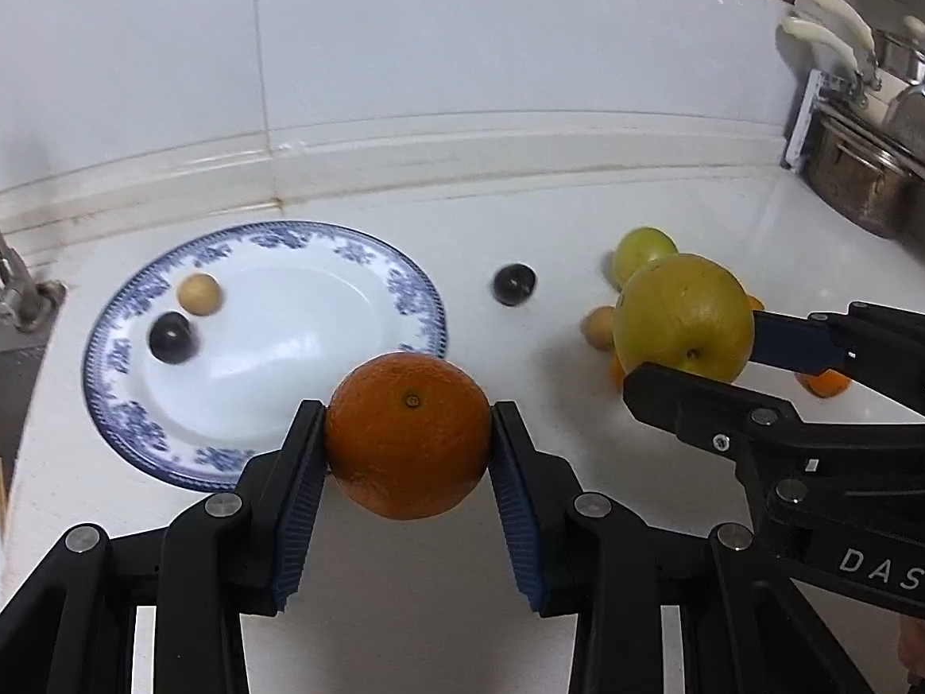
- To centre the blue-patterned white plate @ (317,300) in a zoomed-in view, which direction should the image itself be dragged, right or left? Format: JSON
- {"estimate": "right"}
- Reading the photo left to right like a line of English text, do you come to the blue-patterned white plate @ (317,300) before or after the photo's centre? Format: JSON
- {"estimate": "before"}
